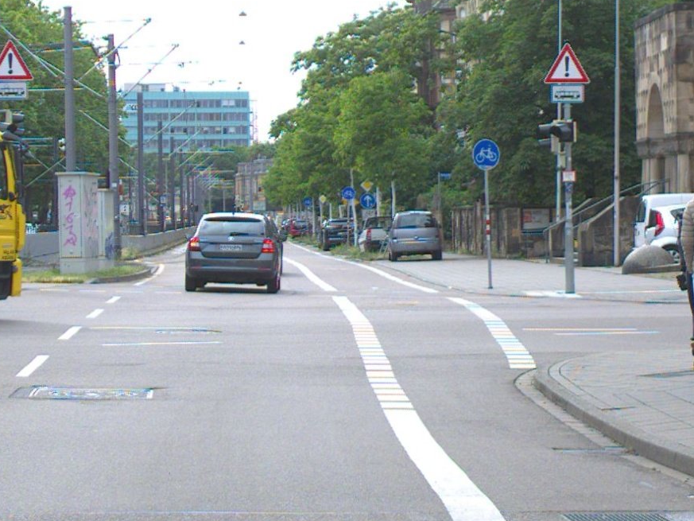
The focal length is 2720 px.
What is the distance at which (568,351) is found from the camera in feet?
93.8

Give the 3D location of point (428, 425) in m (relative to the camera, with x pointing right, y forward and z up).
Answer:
(0.60, 20.21, -1.21)

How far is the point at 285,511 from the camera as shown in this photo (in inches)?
536

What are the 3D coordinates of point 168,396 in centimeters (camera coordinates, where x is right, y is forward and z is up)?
(-147, 2243, -111)

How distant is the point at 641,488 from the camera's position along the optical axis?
1513 cm

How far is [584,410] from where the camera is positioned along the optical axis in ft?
71.1

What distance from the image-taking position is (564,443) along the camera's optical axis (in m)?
18.8

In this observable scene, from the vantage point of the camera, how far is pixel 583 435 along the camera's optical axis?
1962cm

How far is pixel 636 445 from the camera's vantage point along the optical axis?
18799 millimetres

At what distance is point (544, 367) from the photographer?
2619 cm

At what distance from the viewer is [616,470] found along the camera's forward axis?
16394 millimetres
